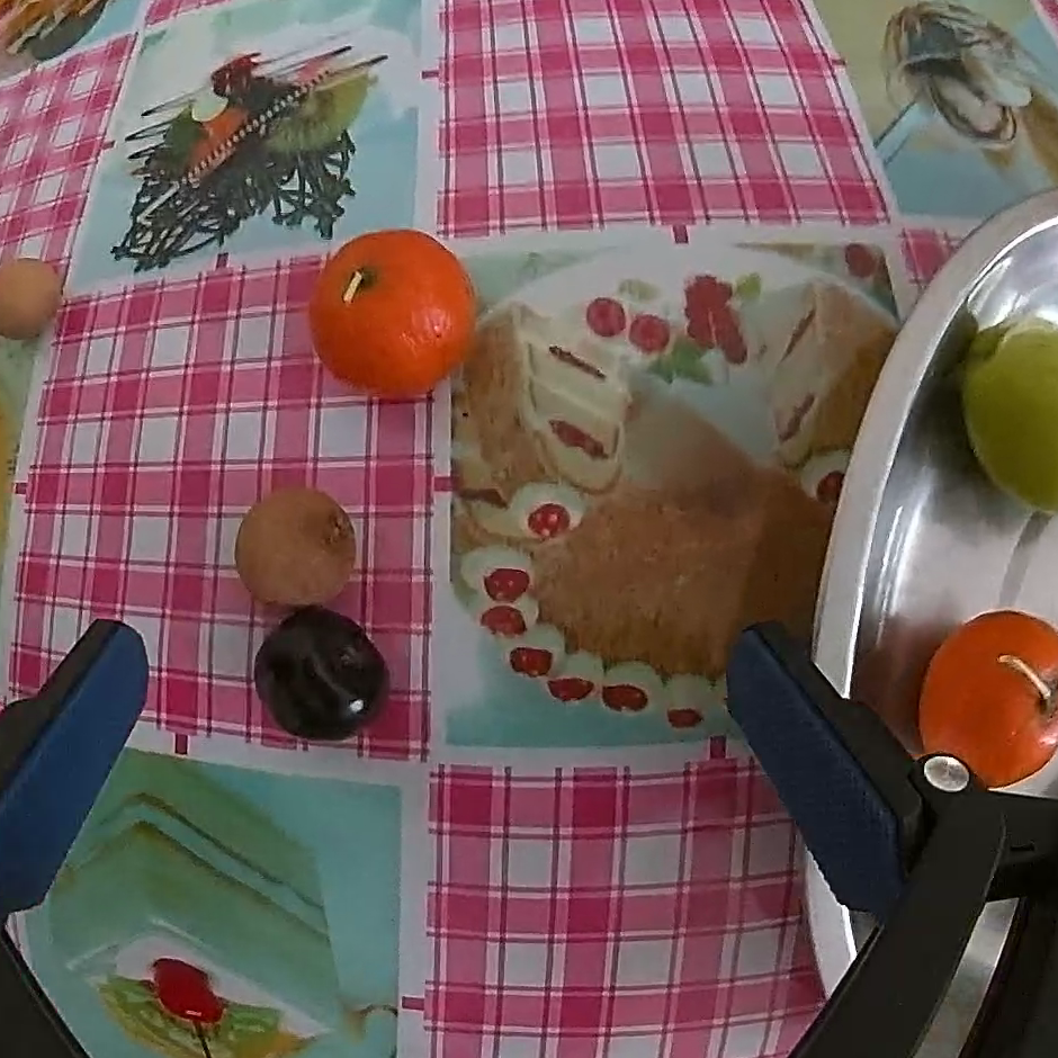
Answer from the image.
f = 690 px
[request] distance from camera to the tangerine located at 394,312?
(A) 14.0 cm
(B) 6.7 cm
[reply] A
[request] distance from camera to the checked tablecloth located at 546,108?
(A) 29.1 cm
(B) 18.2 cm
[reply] B
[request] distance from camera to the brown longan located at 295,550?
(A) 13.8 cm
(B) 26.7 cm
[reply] A
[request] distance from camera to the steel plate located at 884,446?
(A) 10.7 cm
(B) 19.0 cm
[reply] A
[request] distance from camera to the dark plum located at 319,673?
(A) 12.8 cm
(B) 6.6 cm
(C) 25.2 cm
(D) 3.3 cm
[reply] A
